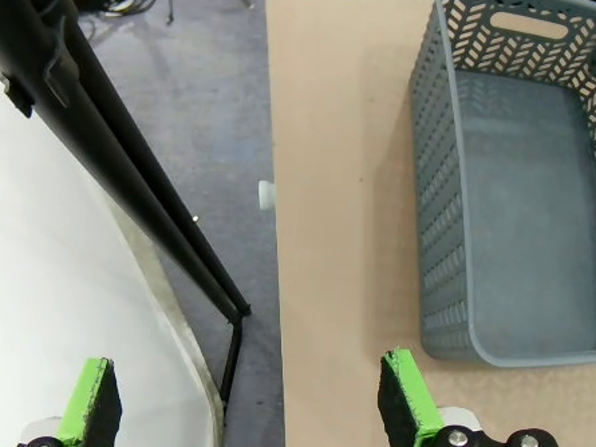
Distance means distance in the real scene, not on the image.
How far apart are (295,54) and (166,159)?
38.91 inches

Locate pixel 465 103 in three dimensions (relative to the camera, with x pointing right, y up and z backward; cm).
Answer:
(16.5, 11.8, -45.1)

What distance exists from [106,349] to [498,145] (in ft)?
2.007

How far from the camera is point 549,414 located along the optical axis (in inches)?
14.55

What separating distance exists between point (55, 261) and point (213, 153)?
76.4 cm

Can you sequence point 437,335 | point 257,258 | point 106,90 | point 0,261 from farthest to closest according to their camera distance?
point 257,258, point 0,261, point 437,335, point 106,90

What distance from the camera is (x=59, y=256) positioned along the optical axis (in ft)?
2.311

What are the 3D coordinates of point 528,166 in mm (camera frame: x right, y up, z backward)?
(224, 55, -435)

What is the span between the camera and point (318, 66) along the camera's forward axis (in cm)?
45.9

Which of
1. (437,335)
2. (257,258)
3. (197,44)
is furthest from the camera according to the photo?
(197,44)

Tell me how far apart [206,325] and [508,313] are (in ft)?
3.273

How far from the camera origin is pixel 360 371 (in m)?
0.377

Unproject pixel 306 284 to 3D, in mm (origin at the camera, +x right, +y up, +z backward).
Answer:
(7, -50, -395)

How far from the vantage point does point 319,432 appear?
1.181ft

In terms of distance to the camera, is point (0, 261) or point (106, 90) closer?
point (106, 90)

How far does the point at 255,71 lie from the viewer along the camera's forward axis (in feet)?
4.823

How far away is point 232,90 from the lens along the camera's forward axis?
1.448 meters

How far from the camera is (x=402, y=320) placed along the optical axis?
390 millimetres

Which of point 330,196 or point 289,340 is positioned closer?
point 289,340

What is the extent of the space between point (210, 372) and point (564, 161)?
1.041 metres

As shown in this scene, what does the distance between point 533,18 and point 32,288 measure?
2.082ft

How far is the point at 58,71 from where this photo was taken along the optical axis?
0.182 metres
